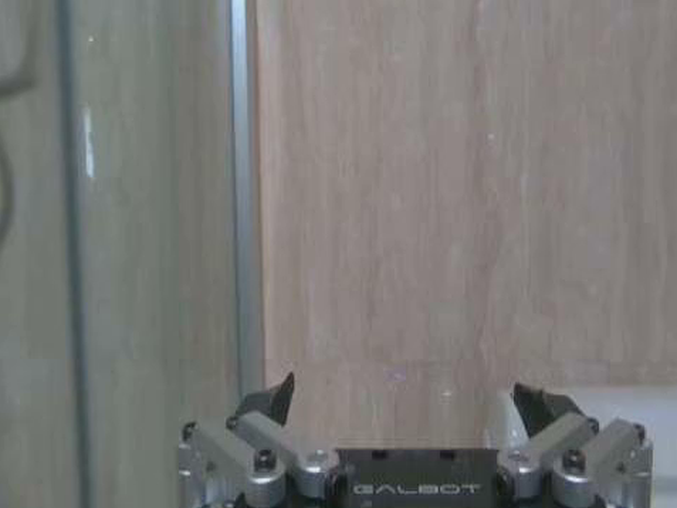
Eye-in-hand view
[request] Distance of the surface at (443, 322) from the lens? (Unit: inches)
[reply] 26.7 in from the camera.
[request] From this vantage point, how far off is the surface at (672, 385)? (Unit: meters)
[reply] I'd say 0.617 m.
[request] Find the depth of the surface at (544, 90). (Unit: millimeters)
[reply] Roughly 666 mm.
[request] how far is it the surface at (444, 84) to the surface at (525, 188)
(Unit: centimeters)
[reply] About 17.1 cm.
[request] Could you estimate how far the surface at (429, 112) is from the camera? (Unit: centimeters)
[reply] Somewhere near 69.0 cm.
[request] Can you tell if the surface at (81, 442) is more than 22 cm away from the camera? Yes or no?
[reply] yes
